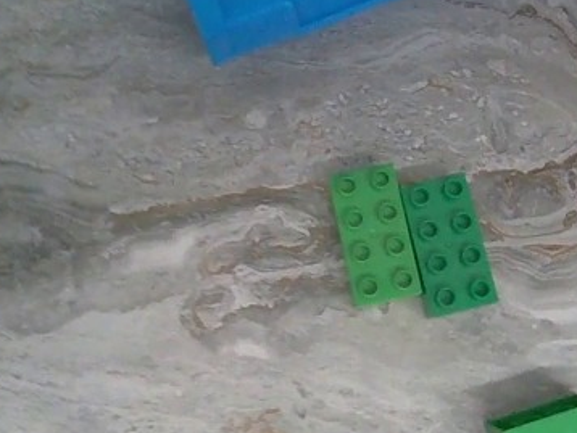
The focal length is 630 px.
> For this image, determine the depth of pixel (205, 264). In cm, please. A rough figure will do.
roughly 32 cm
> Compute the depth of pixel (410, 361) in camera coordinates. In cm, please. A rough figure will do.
roughly 30 cm
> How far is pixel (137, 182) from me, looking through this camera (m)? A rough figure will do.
roughly 0.33 m
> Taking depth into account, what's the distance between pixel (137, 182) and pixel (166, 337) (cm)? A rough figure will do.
roughly 8 cm
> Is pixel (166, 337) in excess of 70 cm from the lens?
no
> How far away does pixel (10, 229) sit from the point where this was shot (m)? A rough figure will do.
roughly 0.33 m
